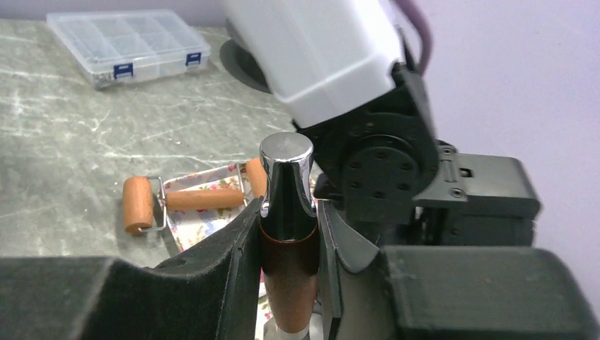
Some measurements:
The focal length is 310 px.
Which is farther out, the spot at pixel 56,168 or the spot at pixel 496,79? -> spot at pixel 496,79
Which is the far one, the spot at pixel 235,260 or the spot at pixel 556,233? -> spot at pixel 556,233
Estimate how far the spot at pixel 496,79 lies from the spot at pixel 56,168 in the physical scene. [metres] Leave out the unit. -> 0.688
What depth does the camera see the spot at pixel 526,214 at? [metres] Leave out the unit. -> 0.175
